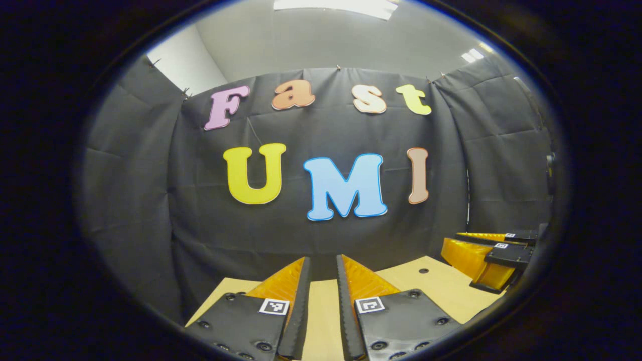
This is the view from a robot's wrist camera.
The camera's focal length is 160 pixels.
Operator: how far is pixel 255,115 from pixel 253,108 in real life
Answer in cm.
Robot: 5.8cm
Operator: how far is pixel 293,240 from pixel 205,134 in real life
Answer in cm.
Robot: 79.9cm
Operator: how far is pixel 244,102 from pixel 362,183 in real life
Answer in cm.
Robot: 80.4cm
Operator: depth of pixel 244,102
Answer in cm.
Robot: 71.5cm
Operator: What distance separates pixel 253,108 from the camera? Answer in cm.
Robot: 71.3cm
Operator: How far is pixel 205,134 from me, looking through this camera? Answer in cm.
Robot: 68.5cm
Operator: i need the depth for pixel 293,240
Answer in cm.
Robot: 65.6cm
